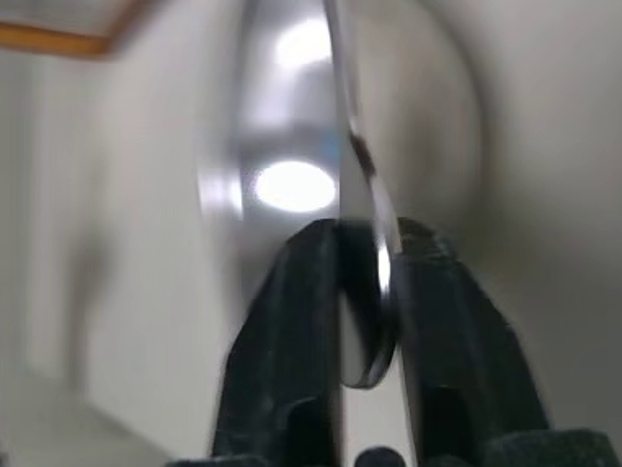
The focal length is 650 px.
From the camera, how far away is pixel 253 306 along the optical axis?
87 millimetres

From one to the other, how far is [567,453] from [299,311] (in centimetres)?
3.5

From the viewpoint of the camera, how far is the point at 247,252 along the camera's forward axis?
7.58 inches

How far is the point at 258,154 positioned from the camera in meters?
0.190

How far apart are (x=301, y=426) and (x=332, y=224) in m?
0.041

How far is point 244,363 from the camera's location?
78mm

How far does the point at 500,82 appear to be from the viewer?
17.2 centimetres

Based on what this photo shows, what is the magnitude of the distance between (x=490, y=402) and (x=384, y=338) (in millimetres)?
25

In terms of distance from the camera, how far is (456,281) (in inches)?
3.53

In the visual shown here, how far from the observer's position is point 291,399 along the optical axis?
73mm

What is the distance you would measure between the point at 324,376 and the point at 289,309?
1.3 cm

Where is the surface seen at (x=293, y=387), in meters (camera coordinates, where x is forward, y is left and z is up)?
(0.074, 0.002, -0.017)

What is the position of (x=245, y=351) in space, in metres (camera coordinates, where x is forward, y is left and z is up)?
(0.080, 0.008, -0.015)

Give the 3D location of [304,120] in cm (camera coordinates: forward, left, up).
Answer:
(17.4, 0.2, 3.1)

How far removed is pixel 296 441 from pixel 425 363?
18mm

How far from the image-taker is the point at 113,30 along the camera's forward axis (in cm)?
45.4

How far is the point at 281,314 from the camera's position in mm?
85
